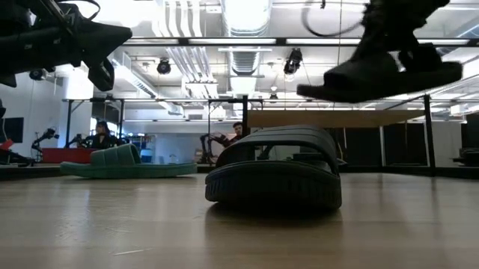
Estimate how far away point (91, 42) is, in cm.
37.3
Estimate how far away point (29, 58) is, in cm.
37.2
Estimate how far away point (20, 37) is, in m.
0.365
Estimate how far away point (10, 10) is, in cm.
37.5
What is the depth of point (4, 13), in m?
0.370
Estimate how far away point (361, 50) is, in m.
0.383
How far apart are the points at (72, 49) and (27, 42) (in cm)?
5.6
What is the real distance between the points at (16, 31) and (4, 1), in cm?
4.1
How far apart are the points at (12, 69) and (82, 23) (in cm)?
13.3
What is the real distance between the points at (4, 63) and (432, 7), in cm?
64.6
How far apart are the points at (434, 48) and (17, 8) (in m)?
0.646
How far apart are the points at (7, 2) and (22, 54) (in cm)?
8.8
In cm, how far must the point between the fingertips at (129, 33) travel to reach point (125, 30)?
0.8
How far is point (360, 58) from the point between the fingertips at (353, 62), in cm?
1.1
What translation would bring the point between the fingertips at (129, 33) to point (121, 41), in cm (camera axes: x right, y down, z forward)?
-1.2, 1.3, -0.3
